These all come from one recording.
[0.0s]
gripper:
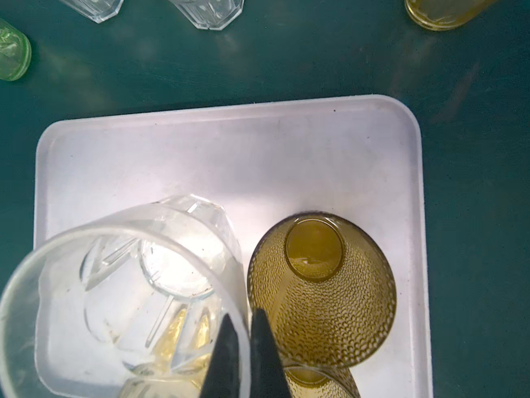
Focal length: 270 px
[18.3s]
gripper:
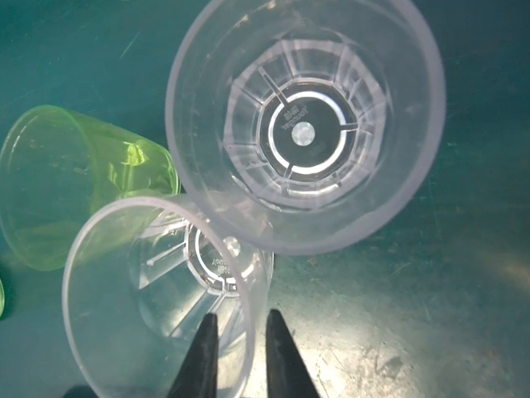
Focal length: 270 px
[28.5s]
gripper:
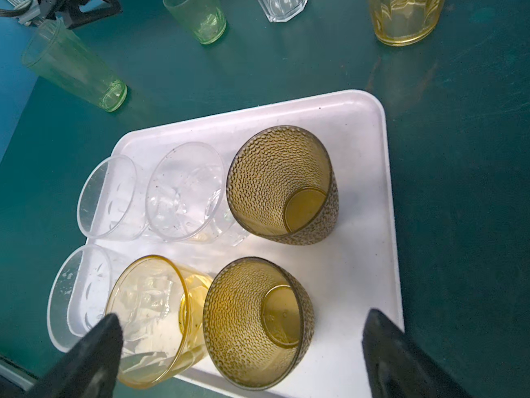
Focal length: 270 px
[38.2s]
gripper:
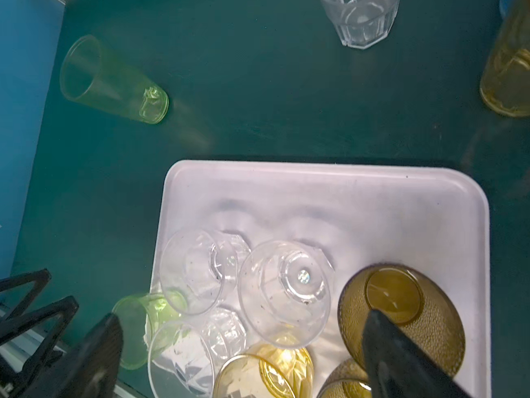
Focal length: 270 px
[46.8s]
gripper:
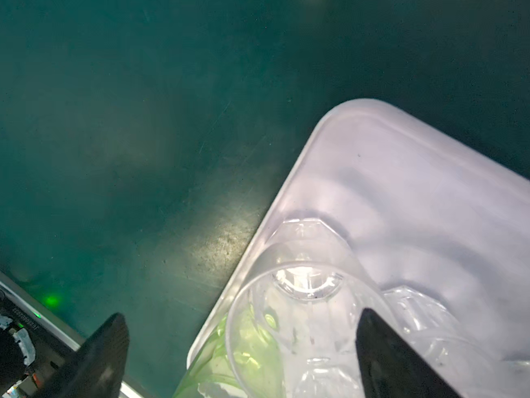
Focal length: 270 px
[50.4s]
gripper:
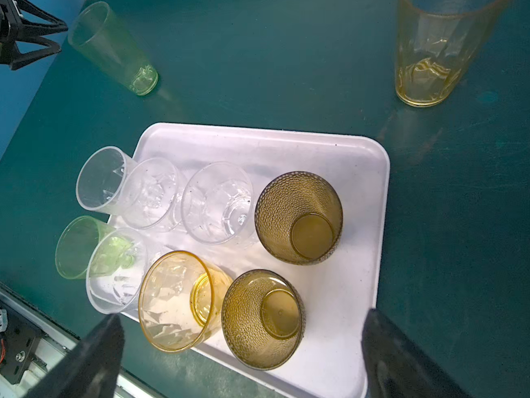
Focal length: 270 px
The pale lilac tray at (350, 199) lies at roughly 33.6 centimetres from the camera.
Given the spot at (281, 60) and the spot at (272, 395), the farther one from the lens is the spot at (281, 60).
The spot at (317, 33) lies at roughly 41.9 centimetres from the camera.
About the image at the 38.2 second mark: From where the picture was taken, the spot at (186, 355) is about 37.2 centimetres away.
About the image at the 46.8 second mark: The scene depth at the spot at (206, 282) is 24.2 centimetres.
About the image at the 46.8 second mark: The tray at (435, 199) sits 20.7 centimetres from the camera.
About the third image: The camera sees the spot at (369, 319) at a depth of 10.3 centimetres.
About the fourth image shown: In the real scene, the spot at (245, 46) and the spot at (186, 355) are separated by 41.1 centimetres, point to point.
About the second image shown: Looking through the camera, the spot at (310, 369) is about 18.3 centimetres away.
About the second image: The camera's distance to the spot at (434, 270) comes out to 16.4 centimetres.
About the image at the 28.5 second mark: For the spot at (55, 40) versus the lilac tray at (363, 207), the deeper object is the spot at (55, 40).
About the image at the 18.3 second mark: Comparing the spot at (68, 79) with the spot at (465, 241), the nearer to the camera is the spot at (465, 241).
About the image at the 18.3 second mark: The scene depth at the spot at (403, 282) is 16.8 centimetres.
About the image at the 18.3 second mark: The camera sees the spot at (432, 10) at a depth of 15.1 centimetres.
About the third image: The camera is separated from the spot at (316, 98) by 30.2 centimetres.
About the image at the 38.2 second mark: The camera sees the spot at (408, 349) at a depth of 8.4 centimetres.
